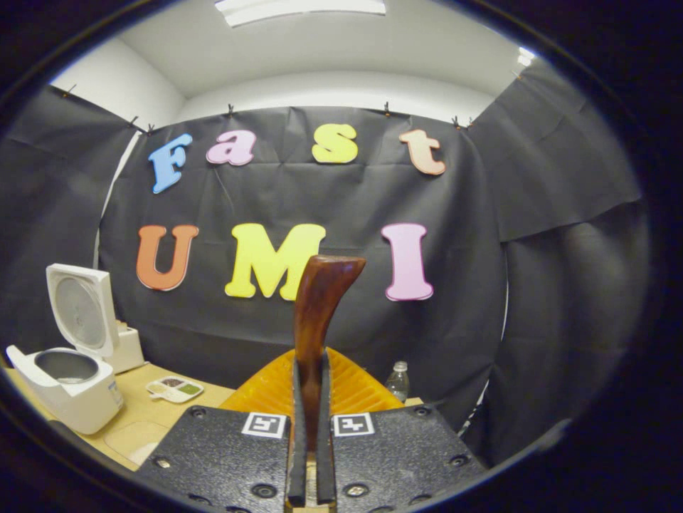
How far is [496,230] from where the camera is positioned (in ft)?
2.697

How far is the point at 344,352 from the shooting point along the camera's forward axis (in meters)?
0.707

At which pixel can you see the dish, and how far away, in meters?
(174, 387), 0.450 meters

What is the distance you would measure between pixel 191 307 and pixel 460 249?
1.062 m

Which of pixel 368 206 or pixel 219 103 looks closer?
pixel 368 206

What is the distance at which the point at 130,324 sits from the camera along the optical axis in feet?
1.991

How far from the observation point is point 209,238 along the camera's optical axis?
2.513ft

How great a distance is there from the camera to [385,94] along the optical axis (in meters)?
1.075

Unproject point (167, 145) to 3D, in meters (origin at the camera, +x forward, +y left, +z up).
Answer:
(0.777, 0.851, 0.661)

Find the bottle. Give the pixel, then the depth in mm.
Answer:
(398, 381), 431 mm

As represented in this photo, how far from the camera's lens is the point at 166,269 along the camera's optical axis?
0.707m

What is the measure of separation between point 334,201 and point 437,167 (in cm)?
51.8

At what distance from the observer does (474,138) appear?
92.9 cm

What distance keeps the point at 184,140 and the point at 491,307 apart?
1629 millimetres

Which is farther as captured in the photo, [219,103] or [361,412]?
[219,103]

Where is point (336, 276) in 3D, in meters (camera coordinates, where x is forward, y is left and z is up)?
(0.113, 0.003, -0.011)

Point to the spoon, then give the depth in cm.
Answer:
(317, 313), 11.2 cm

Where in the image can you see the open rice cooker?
(68, 387)

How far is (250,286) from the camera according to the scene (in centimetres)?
74.9

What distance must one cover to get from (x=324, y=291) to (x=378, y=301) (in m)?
0.673
